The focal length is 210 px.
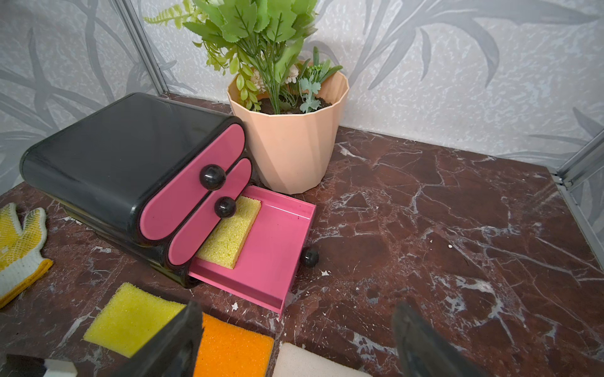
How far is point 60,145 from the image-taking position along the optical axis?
0.829 feet

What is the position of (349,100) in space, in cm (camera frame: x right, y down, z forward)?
(14.9, -22.7, 57.6)

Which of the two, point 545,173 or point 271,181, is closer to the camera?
point 271,181

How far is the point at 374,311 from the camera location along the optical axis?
30.2 cm

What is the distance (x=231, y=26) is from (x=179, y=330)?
29.1 centimetres

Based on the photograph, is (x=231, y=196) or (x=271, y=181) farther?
(x=271, y=181)

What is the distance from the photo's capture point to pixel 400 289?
320 mm

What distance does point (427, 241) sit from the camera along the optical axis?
1.210 feet

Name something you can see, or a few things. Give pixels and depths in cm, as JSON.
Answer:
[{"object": "white sponge", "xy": [310, 362], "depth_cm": 24.6}, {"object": "yellow sponge", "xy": [228, 233], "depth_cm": 35.1}]

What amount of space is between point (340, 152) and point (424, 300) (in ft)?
1.07

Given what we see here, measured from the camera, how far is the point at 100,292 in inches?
12.80

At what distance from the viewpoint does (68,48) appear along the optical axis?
0.55 metres

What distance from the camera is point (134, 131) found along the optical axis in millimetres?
268

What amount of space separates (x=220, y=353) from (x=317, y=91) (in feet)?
1.22

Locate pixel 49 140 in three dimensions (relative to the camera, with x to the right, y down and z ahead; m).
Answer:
(-0.300, -0.057, 0.259)

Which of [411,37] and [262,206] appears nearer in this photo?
[262,206]

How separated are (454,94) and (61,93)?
3.206 ft

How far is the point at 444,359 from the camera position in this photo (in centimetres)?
6.3
